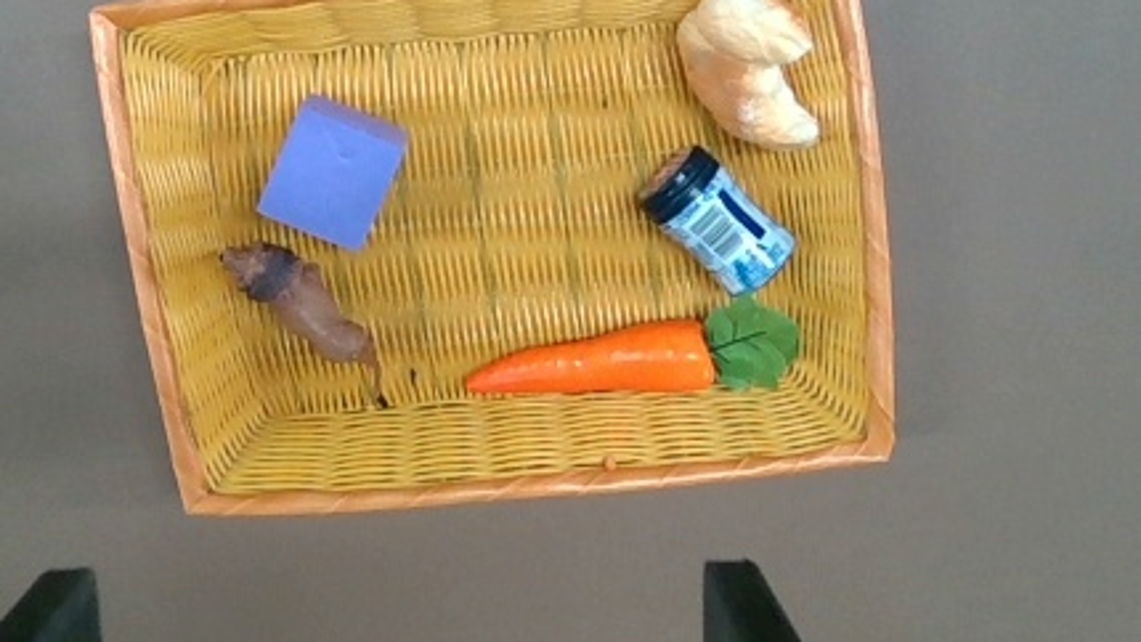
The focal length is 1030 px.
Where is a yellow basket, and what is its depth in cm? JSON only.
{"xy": [149, 256], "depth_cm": 54.0}
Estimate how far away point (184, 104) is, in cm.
57.4
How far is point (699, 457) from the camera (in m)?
0.56
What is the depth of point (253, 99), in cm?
58.7
